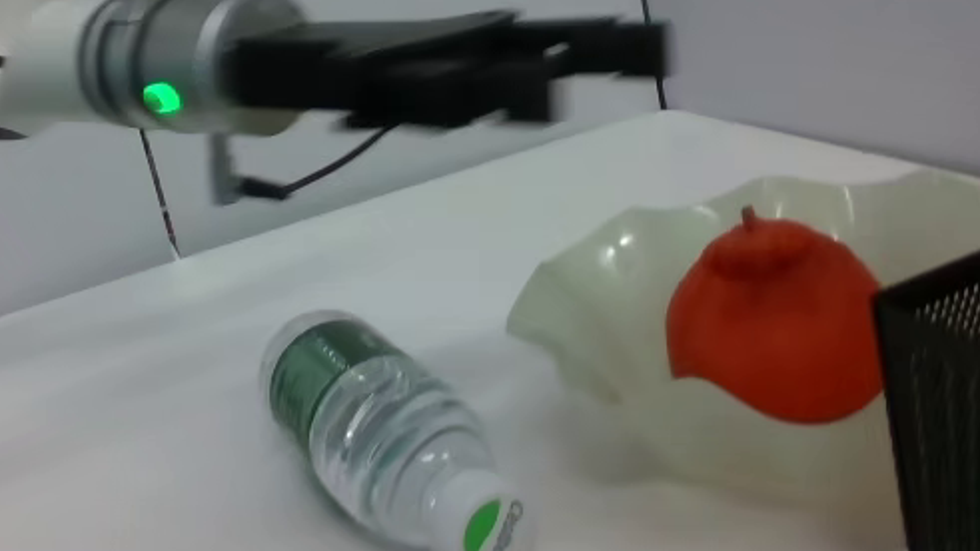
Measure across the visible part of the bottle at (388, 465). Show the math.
True span ≈ 6.1 cm
Edges: (342, 512), (458, 396)
Span in pixels = √((458 − 342)² + (512 − 396)²) = 164 px
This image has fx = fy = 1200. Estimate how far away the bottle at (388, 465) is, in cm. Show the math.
Depth = focal length × true span / span in pixels = 1200 × 6.1 / 164 = 44.6 cm
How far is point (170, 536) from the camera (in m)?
0.49
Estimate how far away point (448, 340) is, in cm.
62.6
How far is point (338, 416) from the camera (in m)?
0.45
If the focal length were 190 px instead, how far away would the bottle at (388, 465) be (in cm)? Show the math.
Depth = focal length × true span / span in pixels = 190 × 6.1 / 164 = 7.1 cm
